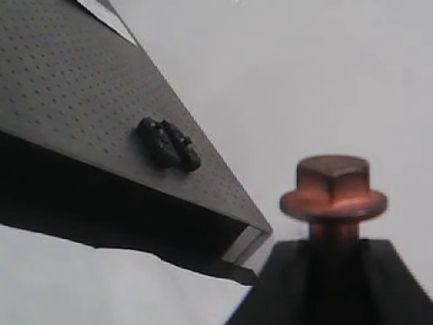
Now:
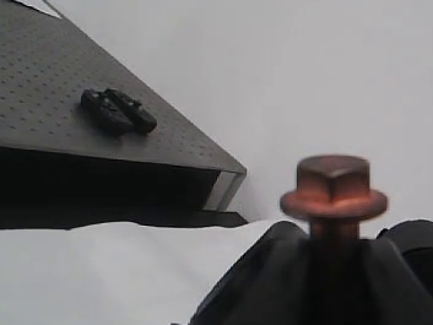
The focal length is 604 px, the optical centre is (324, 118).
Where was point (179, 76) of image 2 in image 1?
[230, 124]
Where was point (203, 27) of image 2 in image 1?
[265, 84]
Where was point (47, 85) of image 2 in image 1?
[111, 104]
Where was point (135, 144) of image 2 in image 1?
[177, 179]
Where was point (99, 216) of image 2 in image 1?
[126, 242]
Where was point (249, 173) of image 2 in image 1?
[274, 234]
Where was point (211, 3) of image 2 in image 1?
[279, 63]
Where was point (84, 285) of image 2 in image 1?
[97, 307]
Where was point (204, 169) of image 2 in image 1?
[232, 219]
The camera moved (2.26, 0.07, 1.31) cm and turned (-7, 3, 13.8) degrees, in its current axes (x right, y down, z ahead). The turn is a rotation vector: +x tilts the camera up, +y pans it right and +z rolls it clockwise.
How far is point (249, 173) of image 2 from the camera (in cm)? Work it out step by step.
Same point in image 1: (274, 234)
Lens distortion: small
Corrected for the turn = (274, 234) rotated by (7, -3, -13.8) degrees = (263, 172)
Parallax in x = 263 - 249 = 14 px
Pixels from centre = 263 - 324 = -61 px
Depth = (focal length * move right - pixels from centre * move ahead) / parallax = (604 * 2.26 - (-61) * 1.31) / 14 = (1365.04 - (-79.91)) / 14 = 1444.95 / 14 = 103.2 cm
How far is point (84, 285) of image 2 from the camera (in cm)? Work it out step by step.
Same point in image 1: (97, 307)
Lens distortion: small
Corrected for the turn = (97, 307) rotated by (7, -3, -13.8) degrees = (112, 283)
Parallax in x = 112 - 84 = 28 px
Pixels from centre = 112 - 324 = -212 px
Depth = (focal length * move right - pixels from centre * move ahead) / parallax = (604 * 2.26 - (-212) * 1.31) / 28 = (1365.04 - (-277.72)) / 28 = 1642.76 / 28 = 58.7 cm
